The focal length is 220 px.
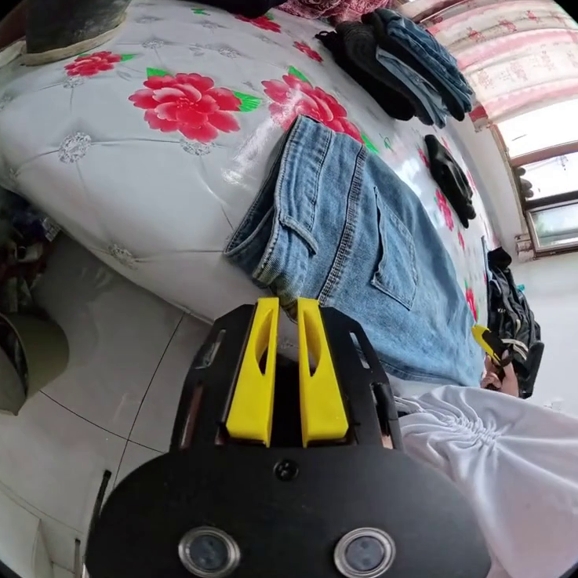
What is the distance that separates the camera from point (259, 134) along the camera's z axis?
0.799ft

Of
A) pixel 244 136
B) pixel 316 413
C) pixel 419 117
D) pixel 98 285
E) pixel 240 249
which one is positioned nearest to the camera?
pixel 316 413

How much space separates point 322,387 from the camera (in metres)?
0.072

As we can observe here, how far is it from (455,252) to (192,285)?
2.594ft

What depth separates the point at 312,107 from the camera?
0.310 m

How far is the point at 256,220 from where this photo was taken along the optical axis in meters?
0.210

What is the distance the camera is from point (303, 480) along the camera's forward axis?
0.042 metres

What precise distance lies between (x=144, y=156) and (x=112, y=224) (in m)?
0.072

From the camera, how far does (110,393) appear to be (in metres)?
0.716

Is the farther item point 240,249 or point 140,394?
point 140,394

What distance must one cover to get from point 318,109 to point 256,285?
344mm

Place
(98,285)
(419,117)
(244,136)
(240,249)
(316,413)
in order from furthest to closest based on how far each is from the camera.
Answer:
(98,285) → (419,117) → (244,136) → (240,249) → (316,413)

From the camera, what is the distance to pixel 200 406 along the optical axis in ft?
0.211

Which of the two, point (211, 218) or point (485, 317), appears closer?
point (211, 218)

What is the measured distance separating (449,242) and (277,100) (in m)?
0.641

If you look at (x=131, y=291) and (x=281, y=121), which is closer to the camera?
(x=281, y=121)

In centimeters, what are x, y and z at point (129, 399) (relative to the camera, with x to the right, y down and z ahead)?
(-72.5, 48.9, 75.8)

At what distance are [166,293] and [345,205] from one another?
0.216 m

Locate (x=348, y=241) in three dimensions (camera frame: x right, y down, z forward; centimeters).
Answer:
(6.2, -5.0, 22.2)

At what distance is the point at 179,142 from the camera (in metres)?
0.184

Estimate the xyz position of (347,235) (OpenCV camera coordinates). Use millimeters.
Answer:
(62, -56, 223)

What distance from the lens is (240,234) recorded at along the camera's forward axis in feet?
0.672

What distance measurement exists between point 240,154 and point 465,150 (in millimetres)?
2262
